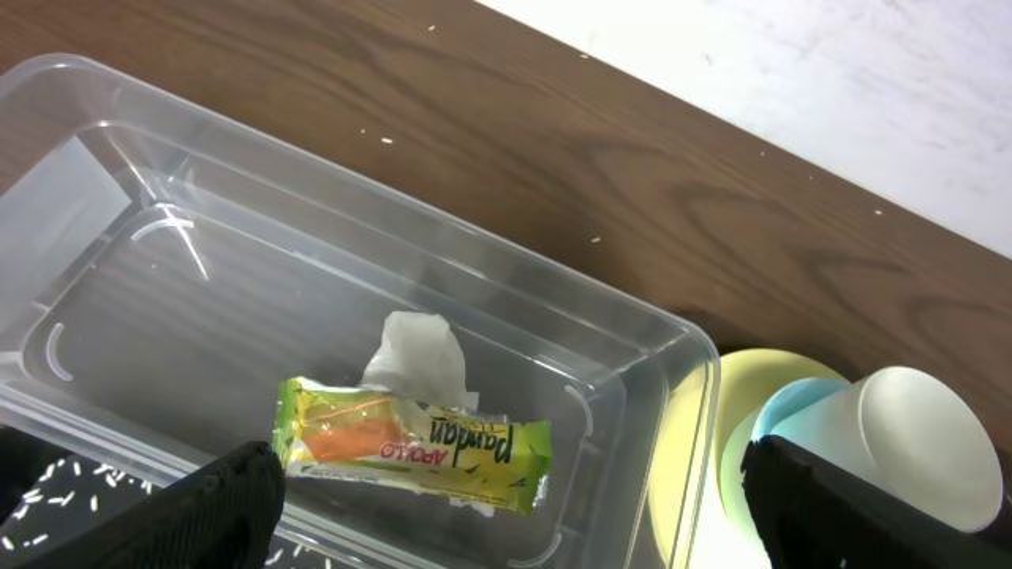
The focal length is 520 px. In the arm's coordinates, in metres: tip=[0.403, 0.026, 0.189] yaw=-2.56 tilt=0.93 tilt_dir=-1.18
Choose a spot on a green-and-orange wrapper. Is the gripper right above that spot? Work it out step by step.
Green-and-orange wrapper: at (356, 433)
Where the gripper would land: (416, 507)
Offset right in the picture ≈ -0.034 m
Offset up in the picture ≈ 0.031 m
Picture right, in the arm's axes = (cos(yaw), sin(yaw)) = (cos(-2.56), sin(-2.56)) = (-0.836, -0.549)
Picture up, in the arm's axes = (-sin(yaw), cos(yaw)) = (0.549, -0.836)
Move = offset right · picture right + offset up · picture up = -0.034 · (-0.836, -0.549) + 0.031 · (0.549, -0.836) = (0.045, -0.007) m
Goal = tip + move = (0.403, 0.026) + (0.045, -0.007) = (0.448, 0.019) m
Distance to move = √(0.045² + (-0.007)²) = 0.046 m
Lined up (within 0.02 m)? 0.046 ≥ 0.02, so no
